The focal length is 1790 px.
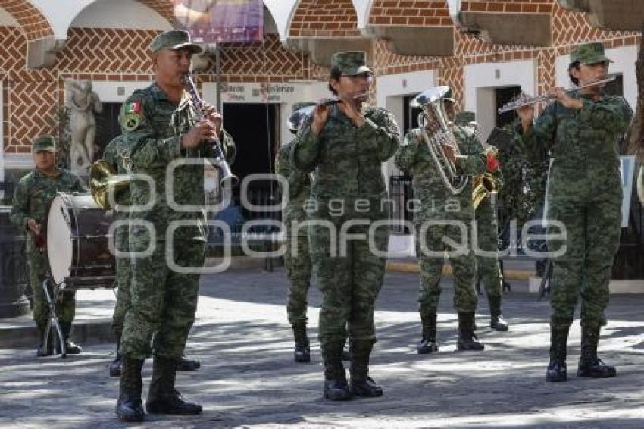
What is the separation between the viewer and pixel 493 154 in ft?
47.2

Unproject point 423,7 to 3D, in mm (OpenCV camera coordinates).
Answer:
(1414, -2866, 24891)

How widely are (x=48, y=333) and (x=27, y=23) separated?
15748mm

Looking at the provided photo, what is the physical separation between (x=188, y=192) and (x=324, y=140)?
106 centimetres

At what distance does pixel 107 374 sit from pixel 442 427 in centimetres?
393

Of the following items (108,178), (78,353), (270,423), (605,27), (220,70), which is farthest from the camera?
(220,70)

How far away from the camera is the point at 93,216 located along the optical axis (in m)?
13.1

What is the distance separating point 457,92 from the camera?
24594 mm

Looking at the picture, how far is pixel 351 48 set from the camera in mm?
27203

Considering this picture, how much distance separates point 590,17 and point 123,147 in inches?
449

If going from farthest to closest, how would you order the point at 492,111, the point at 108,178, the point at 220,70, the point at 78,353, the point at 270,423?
the point at 220,70, the point at 492,111, the point at 78,353, the point at 108,178, the point at 270,423

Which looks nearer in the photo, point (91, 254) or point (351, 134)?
point (351, 134)

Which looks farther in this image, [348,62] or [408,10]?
[408,10]

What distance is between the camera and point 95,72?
96.3 ft

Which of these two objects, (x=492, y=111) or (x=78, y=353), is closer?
(x=78, y=353)

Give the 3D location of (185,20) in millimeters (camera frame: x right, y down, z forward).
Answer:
(-2076, -2938, 27219)

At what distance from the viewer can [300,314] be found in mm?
12672

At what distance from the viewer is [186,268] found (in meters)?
9.39

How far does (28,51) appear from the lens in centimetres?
2888

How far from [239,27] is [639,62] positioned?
10093 millimetres

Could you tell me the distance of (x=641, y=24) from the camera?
2009 centimetres

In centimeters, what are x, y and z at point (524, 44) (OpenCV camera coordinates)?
(257, -215, 2270)

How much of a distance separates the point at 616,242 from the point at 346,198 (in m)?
1.71
